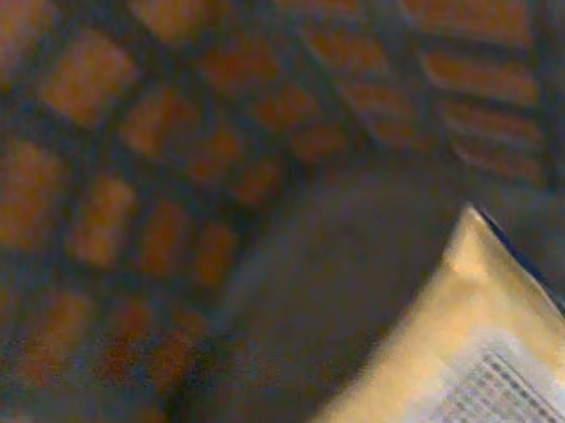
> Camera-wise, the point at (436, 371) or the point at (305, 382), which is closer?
point at (436, 371)
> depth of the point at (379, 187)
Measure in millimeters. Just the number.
207
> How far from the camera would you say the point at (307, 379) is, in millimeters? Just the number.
207
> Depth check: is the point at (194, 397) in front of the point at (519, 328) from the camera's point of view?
no
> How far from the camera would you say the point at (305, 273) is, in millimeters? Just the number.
216
